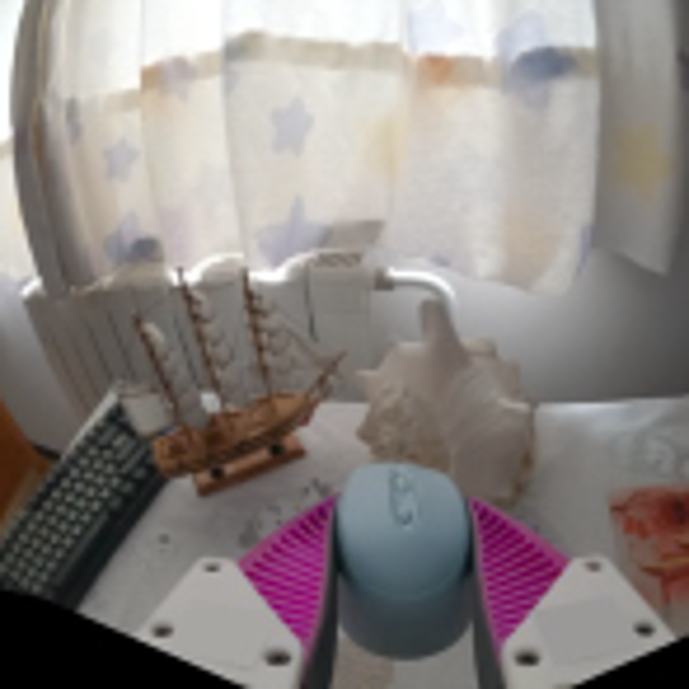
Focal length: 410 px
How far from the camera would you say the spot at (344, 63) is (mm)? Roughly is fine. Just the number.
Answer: 481
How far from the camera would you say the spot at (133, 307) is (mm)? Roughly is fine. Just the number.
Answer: 681
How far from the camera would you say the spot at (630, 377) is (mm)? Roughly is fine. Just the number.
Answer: 670
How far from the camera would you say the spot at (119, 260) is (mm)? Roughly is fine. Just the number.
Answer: 682
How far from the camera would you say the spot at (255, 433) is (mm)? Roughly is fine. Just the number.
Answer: 384
